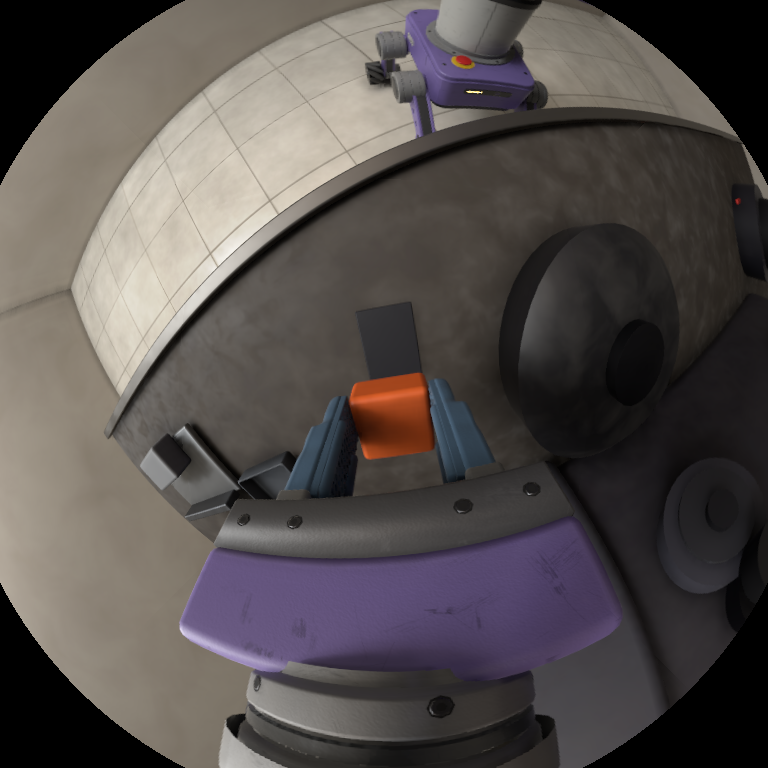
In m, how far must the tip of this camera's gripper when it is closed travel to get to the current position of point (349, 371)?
0.13

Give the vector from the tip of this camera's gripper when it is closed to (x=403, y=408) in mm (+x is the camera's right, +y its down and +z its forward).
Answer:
(6, -1, -9)

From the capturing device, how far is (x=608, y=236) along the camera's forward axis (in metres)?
0.15

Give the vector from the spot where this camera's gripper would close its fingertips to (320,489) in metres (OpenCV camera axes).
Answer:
(-0.027, 0.022, -0.069)

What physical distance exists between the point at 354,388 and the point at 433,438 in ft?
0.19

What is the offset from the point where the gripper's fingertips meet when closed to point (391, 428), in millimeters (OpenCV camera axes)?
(0, 11, -3)

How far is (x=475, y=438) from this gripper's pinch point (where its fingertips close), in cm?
6.9

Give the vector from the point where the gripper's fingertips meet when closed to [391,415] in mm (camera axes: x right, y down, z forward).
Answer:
(0, 3, -7)

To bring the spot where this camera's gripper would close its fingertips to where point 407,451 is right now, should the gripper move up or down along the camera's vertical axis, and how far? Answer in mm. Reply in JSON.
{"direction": "down", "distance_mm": 27}

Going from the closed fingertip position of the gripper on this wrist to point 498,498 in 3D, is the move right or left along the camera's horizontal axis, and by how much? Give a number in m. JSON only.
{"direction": "right", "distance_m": 0.023}

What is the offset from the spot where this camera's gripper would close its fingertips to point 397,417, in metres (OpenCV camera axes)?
(0.003, 0.005, -0.006)

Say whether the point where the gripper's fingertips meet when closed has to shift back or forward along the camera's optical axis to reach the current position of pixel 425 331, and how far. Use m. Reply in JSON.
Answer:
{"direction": "forward", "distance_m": 0.099}

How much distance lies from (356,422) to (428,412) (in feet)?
0.14

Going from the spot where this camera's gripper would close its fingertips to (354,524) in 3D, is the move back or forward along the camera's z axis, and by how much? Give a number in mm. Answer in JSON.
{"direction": "back", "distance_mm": 96}

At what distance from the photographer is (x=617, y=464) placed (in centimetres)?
24.1

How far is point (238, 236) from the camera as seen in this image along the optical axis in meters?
0.71

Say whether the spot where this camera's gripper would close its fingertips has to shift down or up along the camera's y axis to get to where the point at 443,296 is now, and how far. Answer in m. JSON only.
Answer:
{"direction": "up", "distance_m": 0.098}

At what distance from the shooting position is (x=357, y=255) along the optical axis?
0.22 m

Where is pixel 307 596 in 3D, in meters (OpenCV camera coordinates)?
(-0.016, 0.043, 0.039)

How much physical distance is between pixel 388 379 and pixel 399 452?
0.05 m
